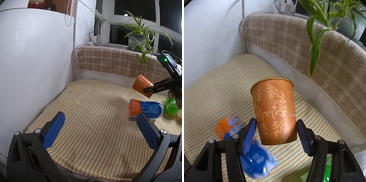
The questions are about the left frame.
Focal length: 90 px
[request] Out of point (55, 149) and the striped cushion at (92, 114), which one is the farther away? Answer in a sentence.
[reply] Between point (55, 149) and the striped cushion at (92, 114), the greater distance from the camera belongs to the striped cushion at (92, 114).
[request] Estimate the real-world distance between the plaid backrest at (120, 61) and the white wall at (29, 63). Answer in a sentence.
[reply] Measured in 3D, the distance from the plaid backrest at (120, 61) to the white wall at (29, 63) is 40.7 cm.
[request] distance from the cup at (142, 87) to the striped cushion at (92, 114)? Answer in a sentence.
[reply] The actual distance between the cup at (142, 87) and the striped cushion at (92, 114) is close to 20.7 cm.
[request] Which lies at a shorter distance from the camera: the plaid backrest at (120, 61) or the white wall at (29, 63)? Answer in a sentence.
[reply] Weighing the plaid backrest at (120, 61) against the white wall at (29, 63) for camera distance, the nearer is the white wall.
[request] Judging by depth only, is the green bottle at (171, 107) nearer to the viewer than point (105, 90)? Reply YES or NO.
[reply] YES
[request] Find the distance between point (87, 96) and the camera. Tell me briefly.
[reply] Point (87, 96) is at a depth of 39.2 cm.
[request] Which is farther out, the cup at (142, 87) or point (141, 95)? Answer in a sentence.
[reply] Of the two, the cup at (142, 87) and point (141, 95), the farther is point (141, 95).
